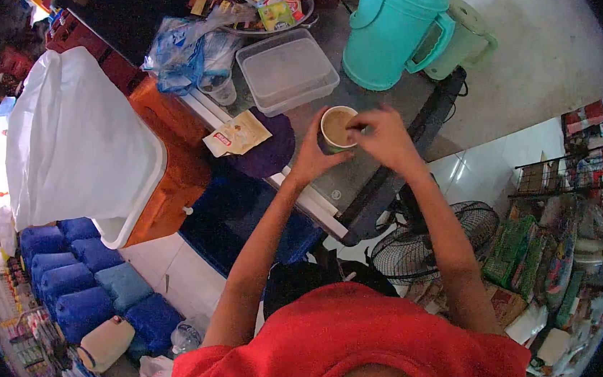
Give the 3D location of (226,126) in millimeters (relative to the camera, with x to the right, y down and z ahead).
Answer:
(-158, -132, 440)

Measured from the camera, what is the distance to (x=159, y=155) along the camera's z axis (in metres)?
0.465

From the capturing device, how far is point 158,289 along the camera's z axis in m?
1.300

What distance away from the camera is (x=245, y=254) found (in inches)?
13.94

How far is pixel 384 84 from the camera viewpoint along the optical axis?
475 millimetres

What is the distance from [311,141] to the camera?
0.398 meters

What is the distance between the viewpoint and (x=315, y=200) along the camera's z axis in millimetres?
459

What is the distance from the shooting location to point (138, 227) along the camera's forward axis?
1.588 feet

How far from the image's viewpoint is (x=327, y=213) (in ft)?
1.484

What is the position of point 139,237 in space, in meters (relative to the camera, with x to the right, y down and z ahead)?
(-0.474, 0.146, 0.511)

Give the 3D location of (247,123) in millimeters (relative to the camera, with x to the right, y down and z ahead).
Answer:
(-116, -139, 453)

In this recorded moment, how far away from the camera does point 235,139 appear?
17.24 inches
